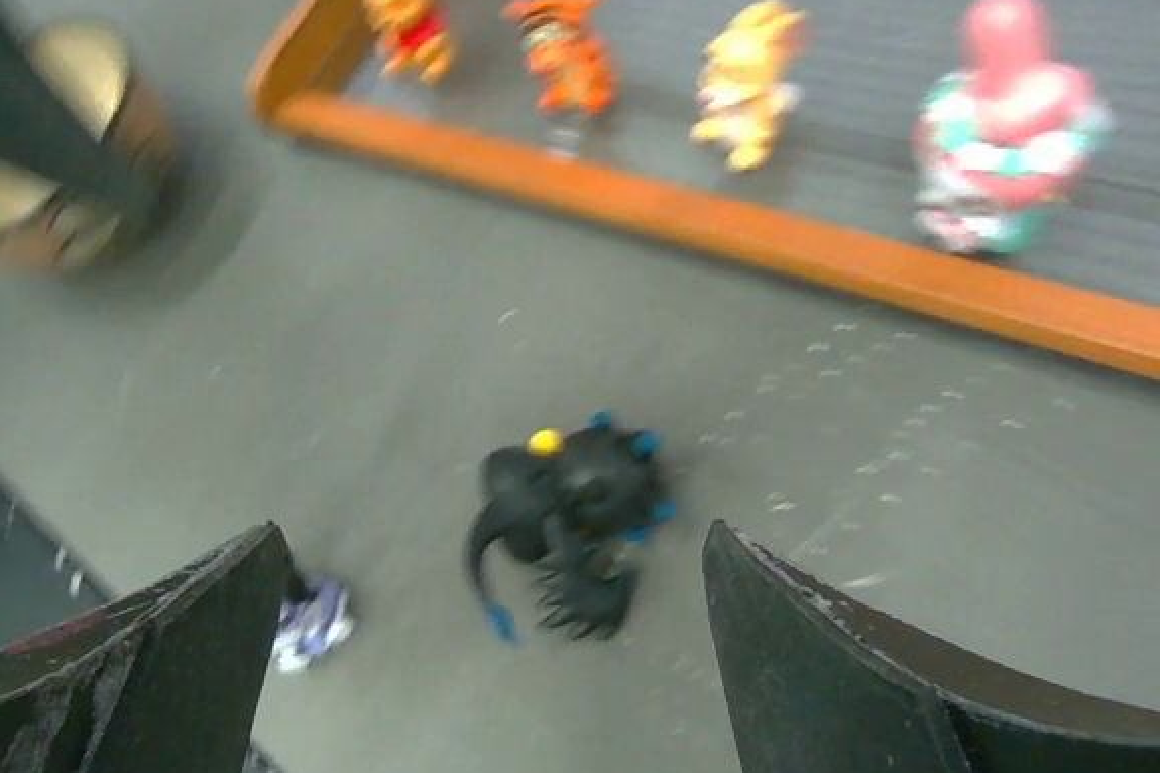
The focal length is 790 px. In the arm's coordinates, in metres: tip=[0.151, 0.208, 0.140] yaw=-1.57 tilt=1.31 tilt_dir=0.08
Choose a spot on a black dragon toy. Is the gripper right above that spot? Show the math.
Black dragon toy: pixel (575, 499)
Where the gripper would land: (616, 651)
Error right in the image: about -0.005 m
Error up in the image: about 0.043 m
Image right, in the arm's axes = (cos(yaw), sin(yaw)) = (cos(-1.57), sin(-1.57)) = (0.001, -1.000)
Image up, in the arm's axes = (-sin(yaw), cos(yaw)) = (1.000, 0.001)
Move = error right * image right + error up * image up = -0.005 * (0.001, -1.000) + 0.043 * (1.000, 0.001) = (0.043, 0.005) m
New position = tip + move = (0.151, 0.208) + (0.043, 0.005) = (0.194, 0.213) m
Length of the move = sqrt(0.043^2 + 0.005^2) = 0.043 m
Lined up (within 0.02 m)? 0.043 >= 0.02, so no
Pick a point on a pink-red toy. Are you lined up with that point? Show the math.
Pink-red toy: pixel (1013, 124)
Where the gripper would land: (616, 651)
Error right in the image: about 0.128 m
Error up in the image: about 0.117 m
Image right, in the arm's axes = (cos(yaw), sin(yaw)) = (cos(-1.57), sin(-1.57)) = (0.001, -1.000)
Image up, in the arm's axes = (-sin(yaw), cos(yaw)) = (1.000, 0.001)
Move = error right * image right + error up * image up = 0.128 * (0.001, -1.000) + 0.117 * (1.000, 0.001) = (0.117, -0.128) m
New position = tip + move = (0.151, 0.208) + (0.117, -0.128) = (0.268, 0.080) m
Length of the move = sqrt(0.117^2 + (-0.128)^2) = 0.173 m
Lined up (within 0.02 m)? 0.173 >= 0.02, so no
